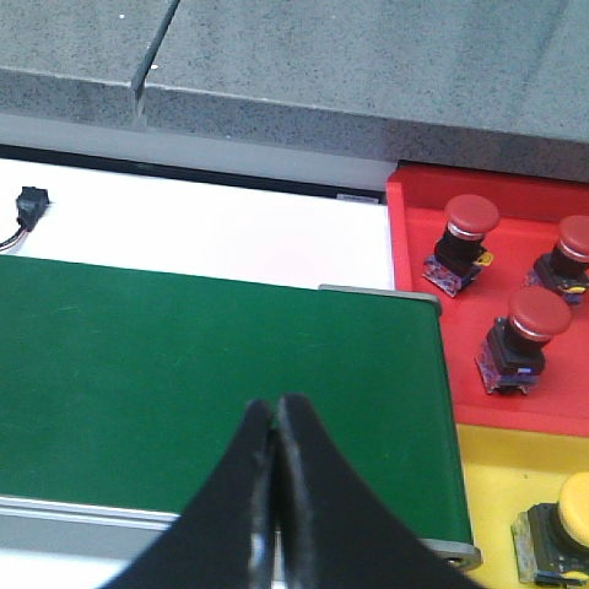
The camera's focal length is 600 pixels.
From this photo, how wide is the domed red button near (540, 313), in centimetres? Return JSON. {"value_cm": 3.5}
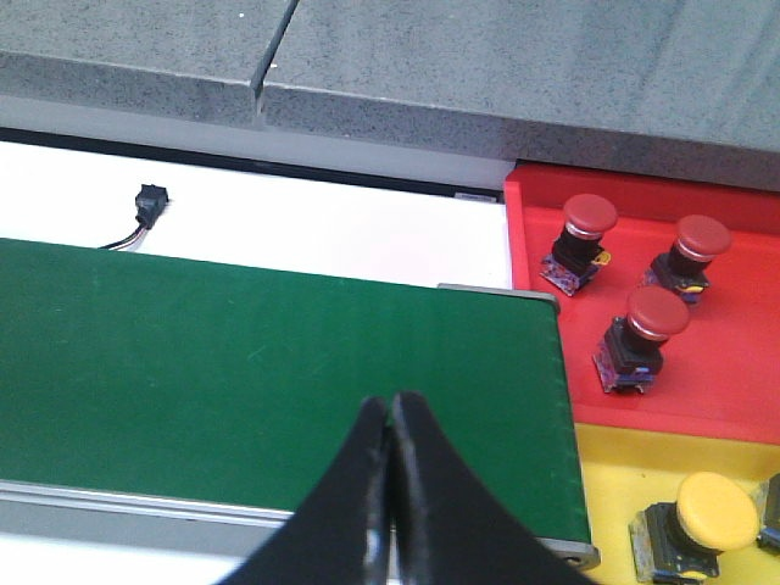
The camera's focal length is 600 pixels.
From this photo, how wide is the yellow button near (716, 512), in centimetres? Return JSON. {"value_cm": 3.7}
